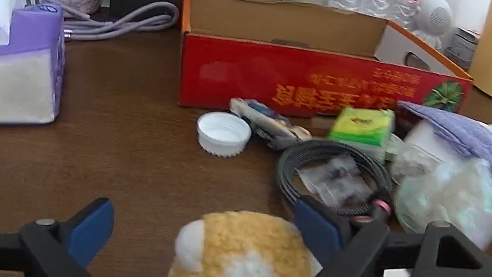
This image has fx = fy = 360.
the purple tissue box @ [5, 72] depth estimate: 24.5 centimetres.
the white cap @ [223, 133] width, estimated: 4.1 centimetres.
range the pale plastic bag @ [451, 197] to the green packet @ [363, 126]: 11.6 centimetres.
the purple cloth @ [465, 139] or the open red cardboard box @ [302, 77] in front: The purple cloth.
